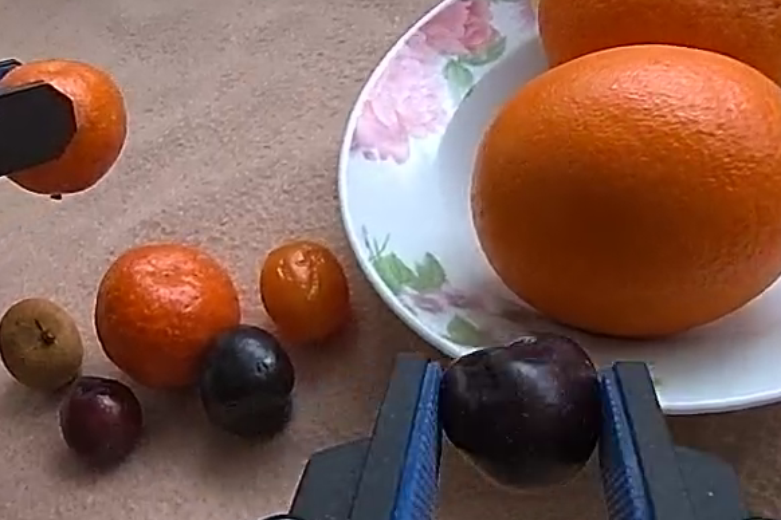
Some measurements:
The horizontal direction the dark plum at (519,409) must move in the image to reach the kumquat at (305,288) is left.
the kumquat at (305,288) is the destination; in depth from the camera, the dark plum at (519,409) goes farther
